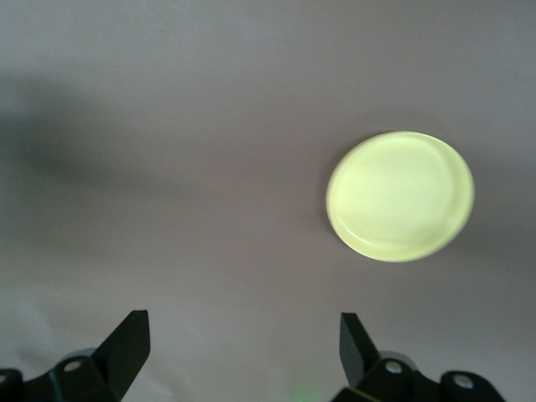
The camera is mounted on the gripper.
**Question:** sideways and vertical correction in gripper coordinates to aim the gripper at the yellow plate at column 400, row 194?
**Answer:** right 0.192 meters, up 0.037 meters

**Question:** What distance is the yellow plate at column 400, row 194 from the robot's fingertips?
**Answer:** 0.344 meters

